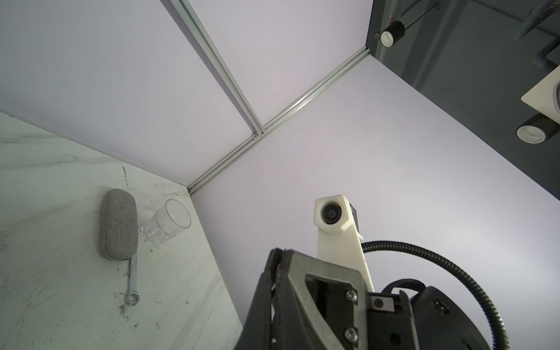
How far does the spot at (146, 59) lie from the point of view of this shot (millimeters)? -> The depth is 452mm.
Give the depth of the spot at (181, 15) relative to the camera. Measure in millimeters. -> That's 409mm.
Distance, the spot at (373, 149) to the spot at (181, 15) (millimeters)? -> 681mm
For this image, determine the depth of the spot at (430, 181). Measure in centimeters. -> Roughly 65.2cm.
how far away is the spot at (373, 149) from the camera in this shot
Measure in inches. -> Somewhere near 28.7in.
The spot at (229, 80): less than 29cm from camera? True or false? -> False
